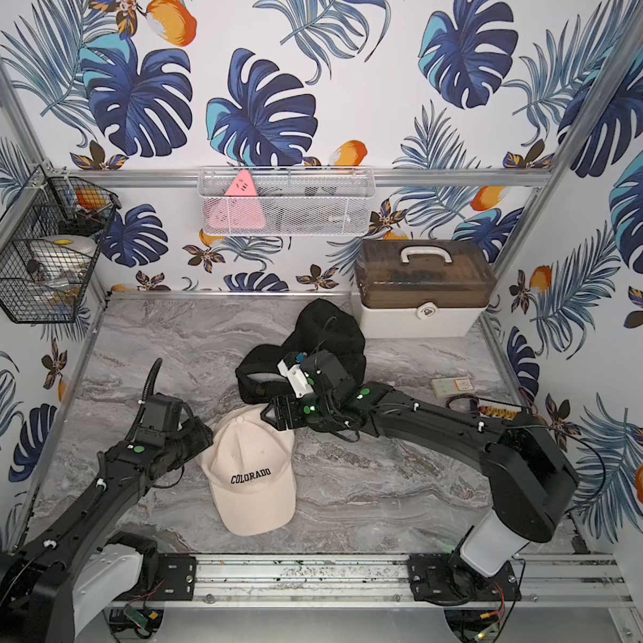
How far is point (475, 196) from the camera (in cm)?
100.7
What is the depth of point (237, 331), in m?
1.15
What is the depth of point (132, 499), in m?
0.57
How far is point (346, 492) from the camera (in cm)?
86.6
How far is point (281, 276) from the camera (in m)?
1.23
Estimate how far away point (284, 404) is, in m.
0.75
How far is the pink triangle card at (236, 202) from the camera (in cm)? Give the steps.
Edges: (236, 176), (236, 229)
Physical size: about 11.6 cm
Size in pixels = 229 - 176 = 53 px
Focal length: about 400 px
Distance from the camera = focal length * physical size / size in pixels = 400 * 11.6 / 53 = 87.5 cm
